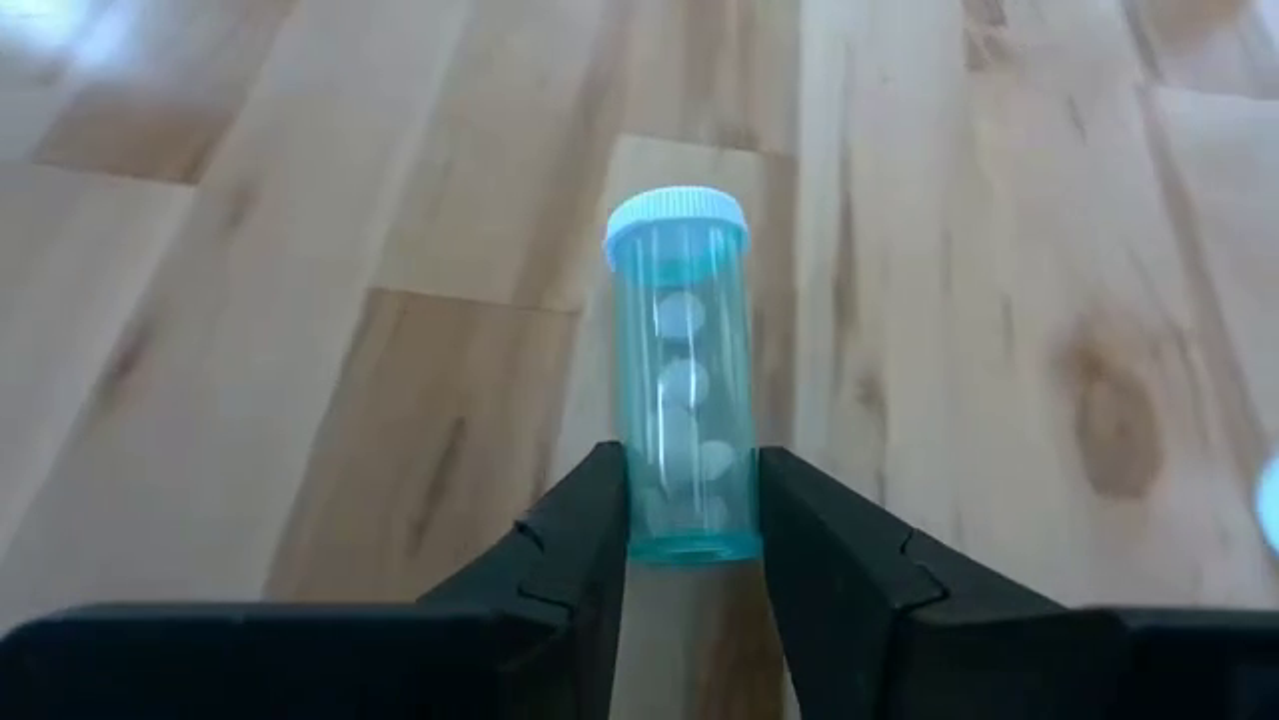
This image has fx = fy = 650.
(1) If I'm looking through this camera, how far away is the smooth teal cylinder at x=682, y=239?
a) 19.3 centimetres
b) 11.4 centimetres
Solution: b)
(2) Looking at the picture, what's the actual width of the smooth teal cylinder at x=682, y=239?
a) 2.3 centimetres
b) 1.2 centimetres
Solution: a)
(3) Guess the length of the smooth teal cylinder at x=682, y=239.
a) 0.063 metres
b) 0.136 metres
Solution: a)
